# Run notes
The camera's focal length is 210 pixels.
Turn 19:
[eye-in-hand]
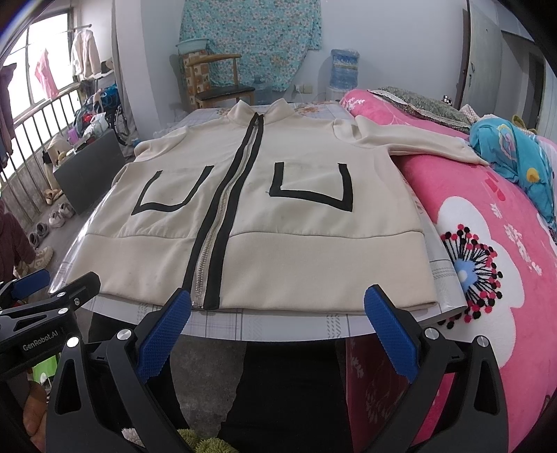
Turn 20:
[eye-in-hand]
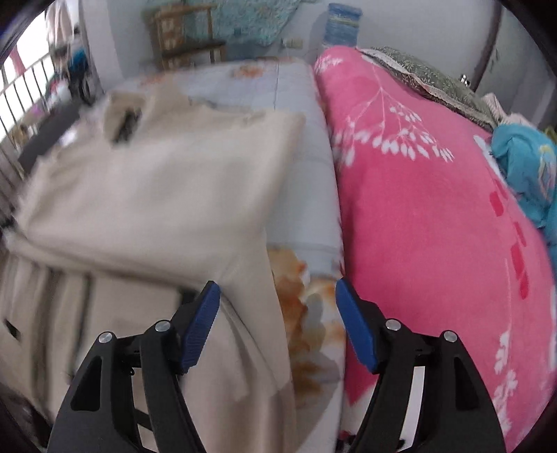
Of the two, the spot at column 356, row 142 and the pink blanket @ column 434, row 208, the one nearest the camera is the pink blanket @ column 434, row 208.
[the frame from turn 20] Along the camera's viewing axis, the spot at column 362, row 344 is 7.4 cm out.
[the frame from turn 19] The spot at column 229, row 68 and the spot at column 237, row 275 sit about 213.8 cm from each other.
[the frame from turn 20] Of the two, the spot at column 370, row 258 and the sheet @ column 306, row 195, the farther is the sheet @ column 306, row 195.
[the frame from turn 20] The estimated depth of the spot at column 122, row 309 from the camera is 13.7 cm.
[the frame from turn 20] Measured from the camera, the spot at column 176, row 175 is 17.7 cm away.
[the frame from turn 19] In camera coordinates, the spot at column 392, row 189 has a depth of 26.7 cm.
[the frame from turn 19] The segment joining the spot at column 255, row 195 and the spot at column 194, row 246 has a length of 10.4 cm.
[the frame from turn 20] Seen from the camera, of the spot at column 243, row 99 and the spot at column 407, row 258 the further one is the spot at column 243, row 99.
